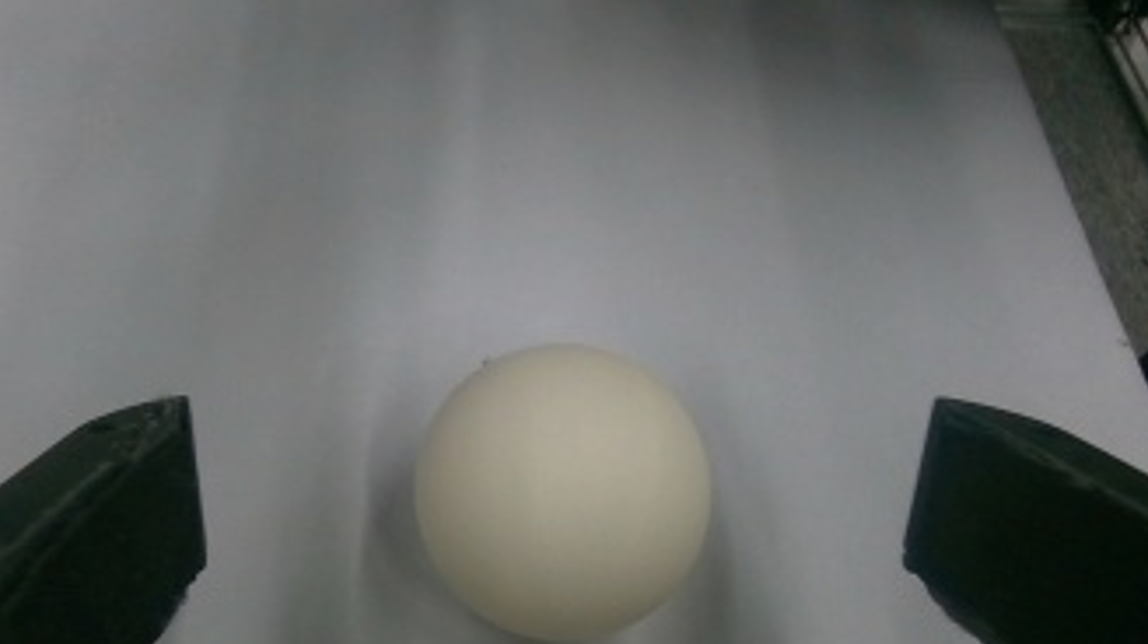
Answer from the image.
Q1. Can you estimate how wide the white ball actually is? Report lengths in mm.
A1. 38

